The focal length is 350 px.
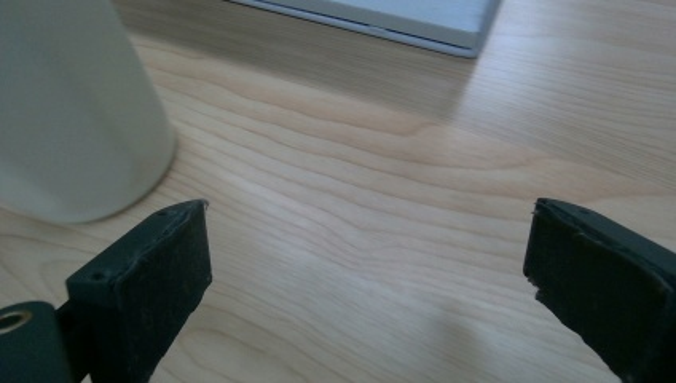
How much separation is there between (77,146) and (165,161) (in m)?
0.04

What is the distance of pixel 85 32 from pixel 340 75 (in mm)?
116

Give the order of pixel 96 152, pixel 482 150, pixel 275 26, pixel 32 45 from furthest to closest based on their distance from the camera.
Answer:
pixel 275 26
pixel 482 150
pixel 96 152
pixel 32 45

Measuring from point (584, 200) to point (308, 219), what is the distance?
116mm

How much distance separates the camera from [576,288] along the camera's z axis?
0.242ft

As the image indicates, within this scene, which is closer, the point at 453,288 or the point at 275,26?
the point at 453,288

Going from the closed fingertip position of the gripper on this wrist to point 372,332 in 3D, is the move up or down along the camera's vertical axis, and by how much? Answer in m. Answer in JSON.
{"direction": "down", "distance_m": 0.043}

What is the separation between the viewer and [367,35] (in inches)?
8.12

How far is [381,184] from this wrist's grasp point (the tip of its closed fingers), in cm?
4.2

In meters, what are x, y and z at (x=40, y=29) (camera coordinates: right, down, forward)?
(-0.082, -0.045, 0.096)

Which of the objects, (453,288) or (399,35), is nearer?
(453,288)

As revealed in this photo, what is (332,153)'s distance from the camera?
0.16 metres

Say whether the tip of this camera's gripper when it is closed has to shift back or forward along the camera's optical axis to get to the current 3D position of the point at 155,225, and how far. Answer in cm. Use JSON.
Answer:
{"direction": "back", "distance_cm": 3.8}

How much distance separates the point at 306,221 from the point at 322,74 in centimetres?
9.0

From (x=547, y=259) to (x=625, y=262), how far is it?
0.062 ft

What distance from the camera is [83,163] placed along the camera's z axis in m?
0.13

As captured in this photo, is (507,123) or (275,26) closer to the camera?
(507,123)

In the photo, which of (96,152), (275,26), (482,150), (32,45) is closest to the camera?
(32,45)

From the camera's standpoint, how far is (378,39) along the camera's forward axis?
204 mm

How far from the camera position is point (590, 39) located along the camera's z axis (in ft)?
0.65

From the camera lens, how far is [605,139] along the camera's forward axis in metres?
0.16

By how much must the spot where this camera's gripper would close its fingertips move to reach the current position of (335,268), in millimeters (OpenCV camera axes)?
(-10, 23, 21)

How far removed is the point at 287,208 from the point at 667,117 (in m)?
0.19

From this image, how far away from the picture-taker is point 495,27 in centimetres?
20.6

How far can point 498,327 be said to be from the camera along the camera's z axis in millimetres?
120

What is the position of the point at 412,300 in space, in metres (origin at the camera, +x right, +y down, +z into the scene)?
(0.027, 0.040, 0.126)

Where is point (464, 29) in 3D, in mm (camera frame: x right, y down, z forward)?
(67, -85, 182)
